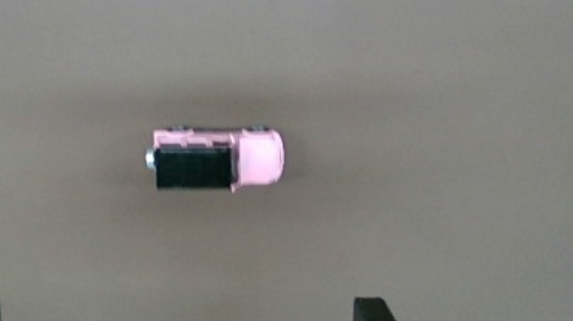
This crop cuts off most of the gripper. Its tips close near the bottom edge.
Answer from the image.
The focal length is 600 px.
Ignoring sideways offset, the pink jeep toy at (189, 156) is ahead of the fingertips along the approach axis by thirty-nine centimetres.
